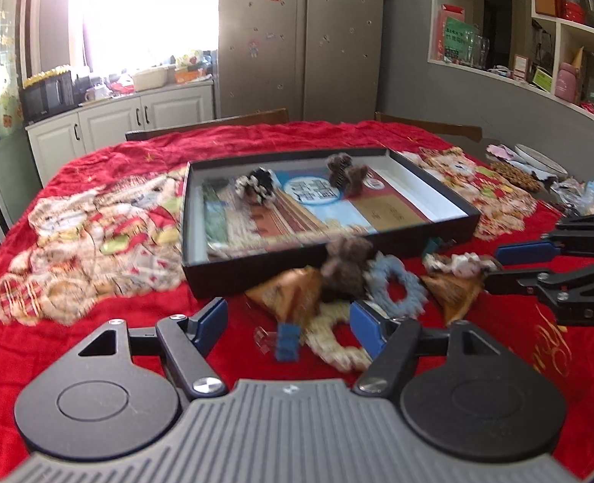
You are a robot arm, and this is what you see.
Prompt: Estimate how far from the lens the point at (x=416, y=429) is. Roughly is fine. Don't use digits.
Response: Two inches.

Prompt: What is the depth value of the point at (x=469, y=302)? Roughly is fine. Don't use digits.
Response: Eight inches.

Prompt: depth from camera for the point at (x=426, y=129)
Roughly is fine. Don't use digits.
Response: Thirty-four inches.

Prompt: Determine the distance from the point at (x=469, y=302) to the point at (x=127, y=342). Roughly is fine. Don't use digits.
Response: Nine inches.

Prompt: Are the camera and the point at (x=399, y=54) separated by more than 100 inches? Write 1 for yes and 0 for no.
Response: 0

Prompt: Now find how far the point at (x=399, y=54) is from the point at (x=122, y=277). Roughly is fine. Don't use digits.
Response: Sixty-six inches.

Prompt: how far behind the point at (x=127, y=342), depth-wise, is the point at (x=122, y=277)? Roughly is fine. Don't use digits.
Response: Six inches.

